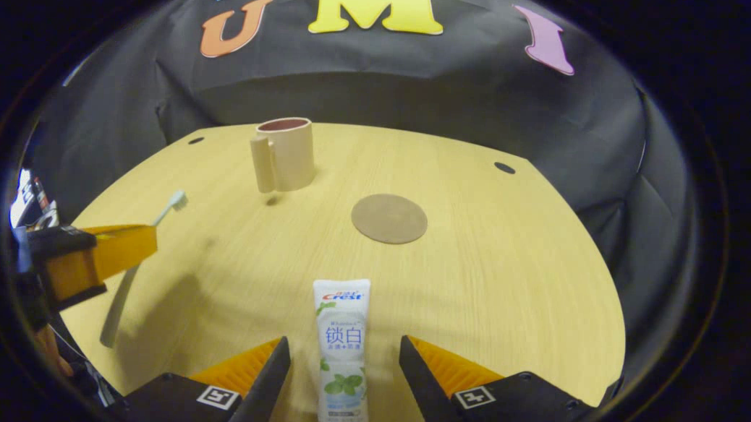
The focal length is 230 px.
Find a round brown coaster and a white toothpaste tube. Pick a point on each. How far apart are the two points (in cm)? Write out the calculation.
Round brown coaster: pixel (390, 218), depth ≈ 27.0 cm
White toothpaste tube: pixel (341, 295), depth ≈ 17.4 cm
Difference in the image plane ≈ 9.5 cm
Depth difference = 27.0 - 17.4 = 9.6 cm
Distance = √(difference in the image plane² + depth difference²) = √(9.5² + 9.6²) = 13.5 cm
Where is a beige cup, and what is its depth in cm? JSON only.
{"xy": [280, 144], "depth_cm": 25.2}
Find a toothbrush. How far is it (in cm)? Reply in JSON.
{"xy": [177, 201], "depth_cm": 17.2}
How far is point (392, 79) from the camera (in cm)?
43.7
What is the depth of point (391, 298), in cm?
19.2
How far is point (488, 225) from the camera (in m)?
0.268
